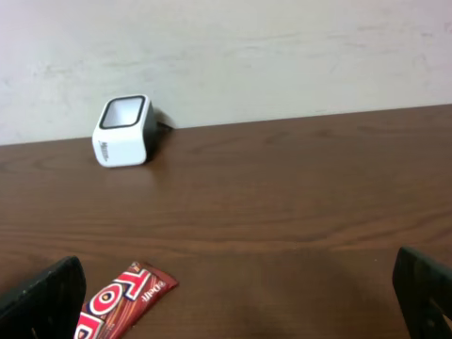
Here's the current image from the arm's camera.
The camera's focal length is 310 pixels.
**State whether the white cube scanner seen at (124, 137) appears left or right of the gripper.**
left

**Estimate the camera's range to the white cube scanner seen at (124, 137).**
468mm

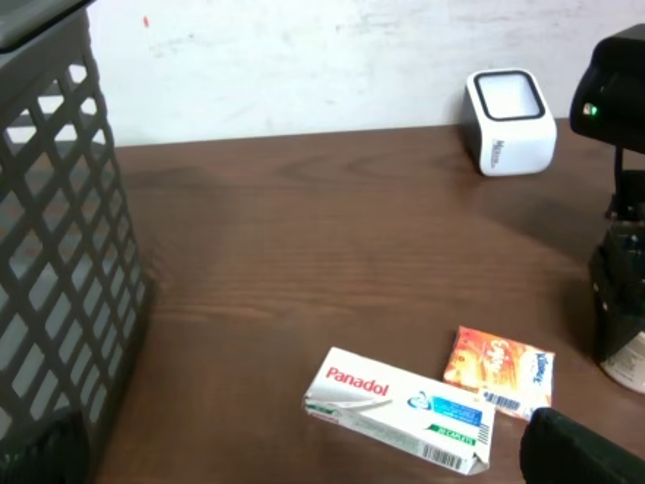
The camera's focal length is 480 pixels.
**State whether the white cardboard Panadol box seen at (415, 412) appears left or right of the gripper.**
right

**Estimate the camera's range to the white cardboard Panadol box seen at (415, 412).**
330mm

